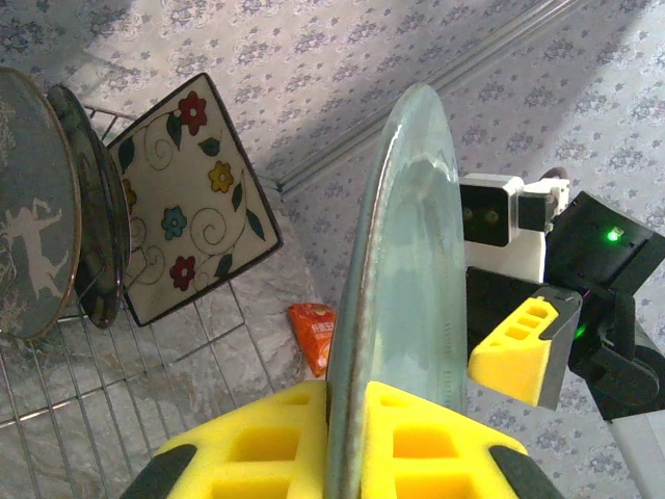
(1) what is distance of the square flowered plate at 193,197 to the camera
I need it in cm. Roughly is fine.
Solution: 45 centimeters
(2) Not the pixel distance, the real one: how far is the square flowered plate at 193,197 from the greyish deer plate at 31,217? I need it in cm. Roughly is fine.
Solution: 16 centimeters
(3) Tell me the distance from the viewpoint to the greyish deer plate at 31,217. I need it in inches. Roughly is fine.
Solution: 13 inches
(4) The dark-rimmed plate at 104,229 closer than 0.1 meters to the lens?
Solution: no
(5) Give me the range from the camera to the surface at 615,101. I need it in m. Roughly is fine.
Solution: 0.70 meters
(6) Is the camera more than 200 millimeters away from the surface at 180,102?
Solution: yes
